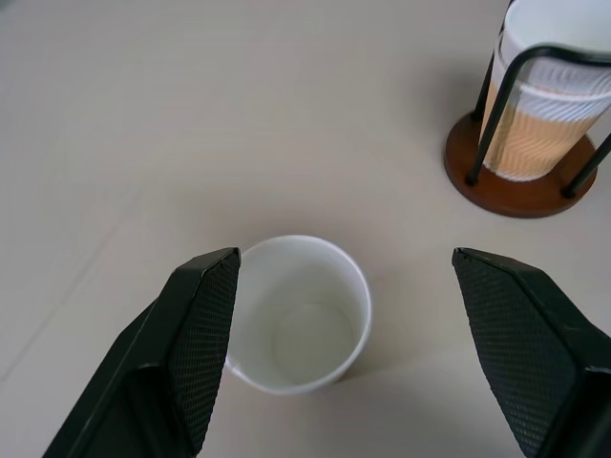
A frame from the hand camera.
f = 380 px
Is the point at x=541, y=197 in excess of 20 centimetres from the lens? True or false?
true
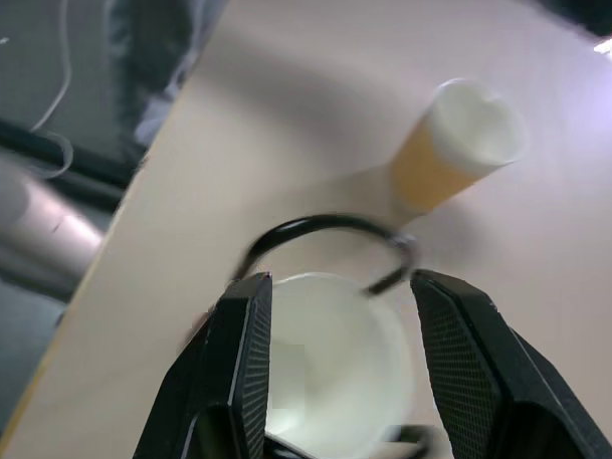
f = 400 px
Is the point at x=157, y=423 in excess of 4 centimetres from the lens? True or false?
true
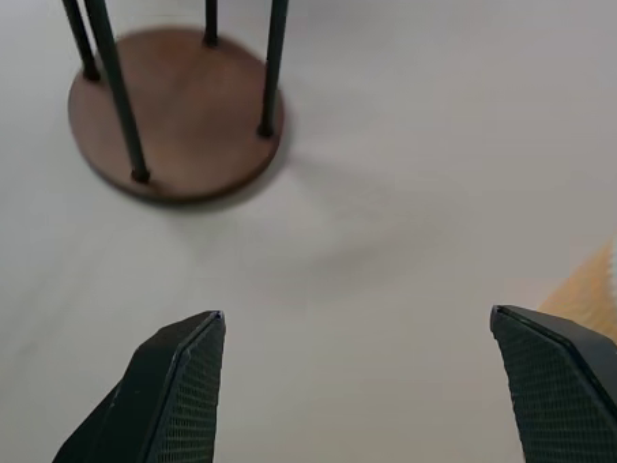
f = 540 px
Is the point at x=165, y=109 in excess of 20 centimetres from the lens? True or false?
true
